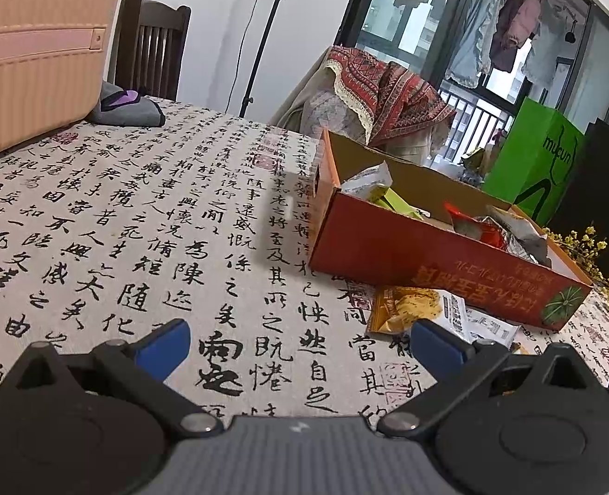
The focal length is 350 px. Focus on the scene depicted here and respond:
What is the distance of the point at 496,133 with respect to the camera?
350.1 centimetres

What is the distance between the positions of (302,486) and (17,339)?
0.174 meters

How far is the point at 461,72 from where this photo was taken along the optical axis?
2.198 meters

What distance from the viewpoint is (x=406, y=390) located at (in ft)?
0.658

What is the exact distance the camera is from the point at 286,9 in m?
1.422

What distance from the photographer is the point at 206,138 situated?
47.7 centimetres

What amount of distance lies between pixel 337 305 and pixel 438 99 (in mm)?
1192

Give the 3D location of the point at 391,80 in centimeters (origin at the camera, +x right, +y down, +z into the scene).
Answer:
(30.4, -57.8, 108.3)

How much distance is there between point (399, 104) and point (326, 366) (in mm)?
1075

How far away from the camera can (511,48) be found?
7.483 ft

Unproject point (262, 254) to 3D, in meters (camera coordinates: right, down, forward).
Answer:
(-0.034, 0.006, 0.278)

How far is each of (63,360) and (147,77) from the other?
3.229 ft

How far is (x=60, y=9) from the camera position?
232 mm

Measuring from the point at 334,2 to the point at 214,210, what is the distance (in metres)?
1.769

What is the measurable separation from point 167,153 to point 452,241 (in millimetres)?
335

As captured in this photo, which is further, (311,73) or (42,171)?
(311,73)

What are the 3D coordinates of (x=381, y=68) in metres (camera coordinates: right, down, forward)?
(0.287, -0.655, 1.133)

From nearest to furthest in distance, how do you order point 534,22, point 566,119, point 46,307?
point 46,307 → point 566,119 → point 534,22

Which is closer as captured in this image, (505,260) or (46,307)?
(46,307)

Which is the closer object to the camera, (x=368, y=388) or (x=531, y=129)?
(x=368, y=388)

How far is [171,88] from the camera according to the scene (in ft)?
3.240

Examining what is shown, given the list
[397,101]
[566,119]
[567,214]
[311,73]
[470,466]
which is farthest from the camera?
[311,73]

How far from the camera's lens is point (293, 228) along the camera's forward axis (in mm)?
332
